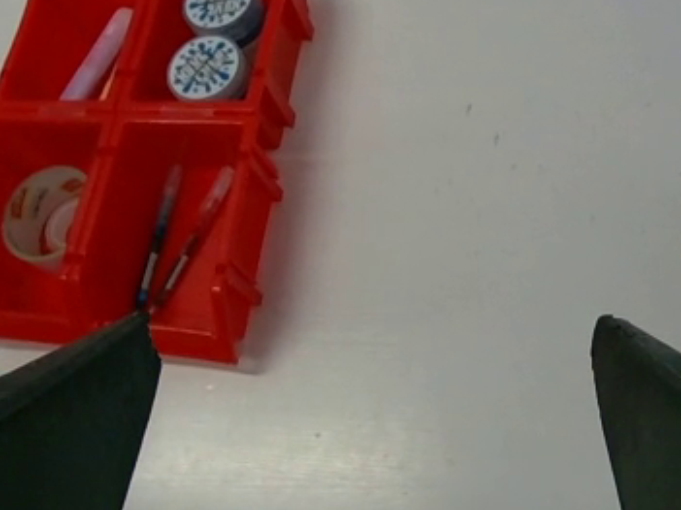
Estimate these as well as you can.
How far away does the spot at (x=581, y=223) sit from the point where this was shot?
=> roughly 55.7cm
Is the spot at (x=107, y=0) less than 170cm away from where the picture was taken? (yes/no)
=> yes
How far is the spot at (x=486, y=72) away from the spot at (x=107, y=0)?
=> roughly 36.7cm
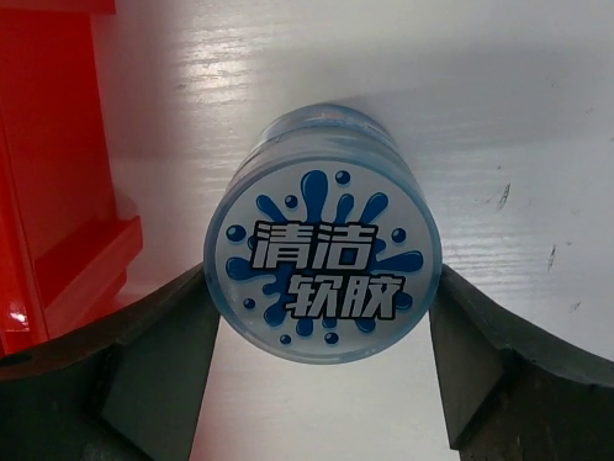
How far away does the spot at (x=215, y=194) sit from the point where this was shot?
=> roughly 19.6cm
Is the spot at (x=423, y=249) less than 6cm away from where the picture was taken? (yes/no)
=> no
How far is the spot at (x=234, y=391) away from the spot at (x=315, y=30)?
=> roughly 16.6cm
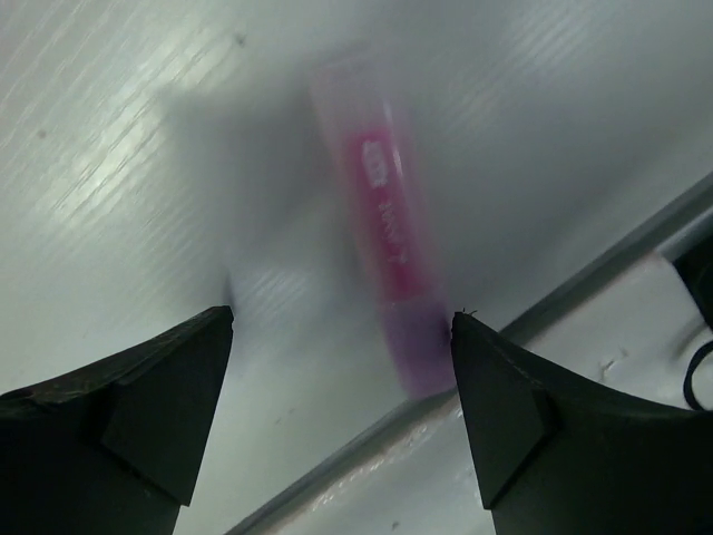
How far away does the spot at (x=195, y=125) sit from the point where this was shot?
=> roughly 12.2cm
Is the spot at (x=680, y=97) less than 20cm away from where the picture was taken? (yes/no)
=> yes
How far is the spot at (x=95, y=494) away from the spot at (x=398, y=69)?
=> roughly 12.0cm
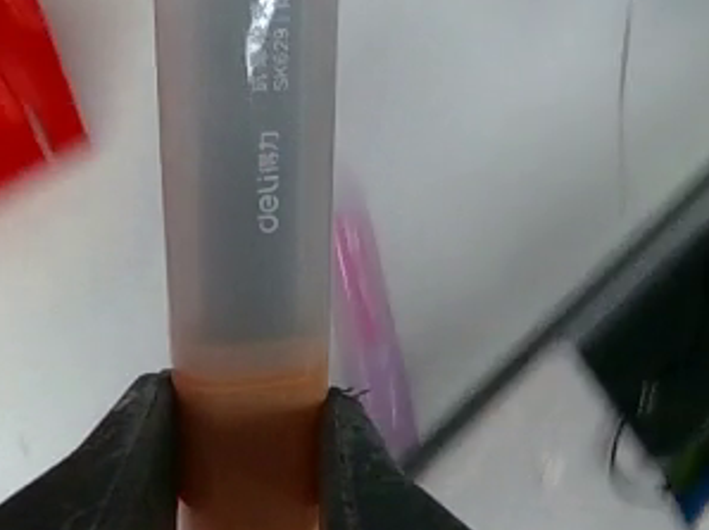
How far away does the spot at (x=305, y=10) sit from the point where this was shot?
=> roughly 11.5cm
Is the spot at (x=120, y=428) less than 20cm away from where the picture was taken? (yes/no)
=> yes
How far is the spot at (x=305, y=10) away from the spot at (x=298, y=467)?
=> roughly 6.3cm
